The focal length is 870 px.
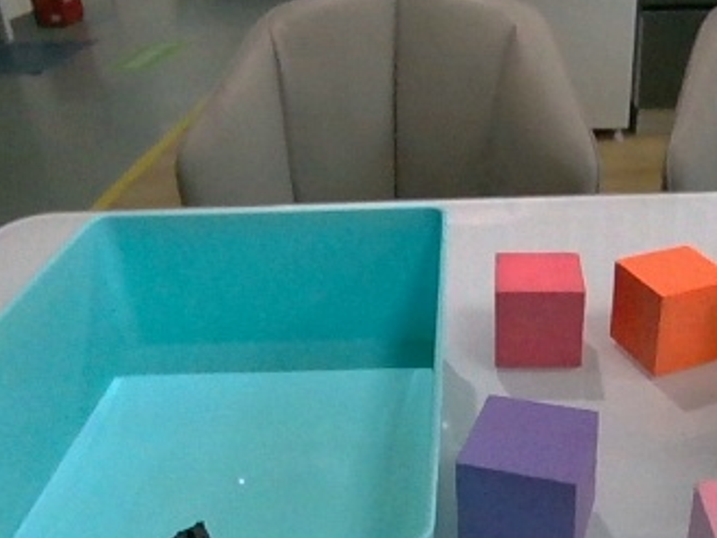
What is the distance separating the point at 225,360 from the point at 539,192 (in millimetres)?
470

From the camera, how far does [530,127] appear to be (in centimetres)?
95.8

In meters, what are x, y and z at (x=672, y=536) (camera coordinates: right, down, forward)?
(0.162, 0.138, 0.425)

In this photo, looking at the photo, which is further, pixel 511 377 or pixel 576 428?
pixel 511 377

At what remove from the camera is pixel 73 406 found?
1.806ft

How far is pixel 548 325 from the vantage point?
0.56 meters

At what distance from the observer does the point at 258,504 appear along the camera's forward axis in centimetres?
48.3

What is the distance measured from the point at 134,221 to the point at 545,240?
355mm

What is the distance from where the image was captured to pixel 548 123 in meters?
0.95

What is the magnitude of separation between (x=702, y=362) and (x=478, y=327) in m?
0.16

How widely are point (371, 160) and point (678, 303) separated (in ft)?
1.81

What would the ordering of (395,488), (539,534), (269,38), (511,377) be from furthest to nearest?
(269,38) > (511,377) > (395,488) > (539,534)

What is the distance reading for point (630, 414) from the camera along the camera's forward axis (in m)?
0.52

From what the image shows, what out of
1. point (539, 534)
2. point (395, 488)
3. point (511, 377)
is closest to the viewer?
point (539, 534)

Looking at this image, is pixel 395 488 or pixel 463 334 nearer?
pixel 395 488

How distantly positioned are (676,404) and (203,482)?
293 mm

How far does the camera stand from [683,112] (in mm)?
948

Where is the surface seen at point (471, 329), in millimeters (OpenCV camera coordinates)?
(84, 45, 631)

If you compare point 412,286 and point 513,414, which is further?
point 412,286

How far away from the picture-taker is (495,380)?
1.881ft

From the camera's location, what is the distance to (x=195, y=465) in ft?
1.71

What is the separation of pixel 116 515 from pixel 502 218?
46.8cm

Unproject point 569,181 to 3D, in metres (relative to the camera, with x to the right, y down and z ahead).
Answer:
(0.229, -0.094, 0.927)
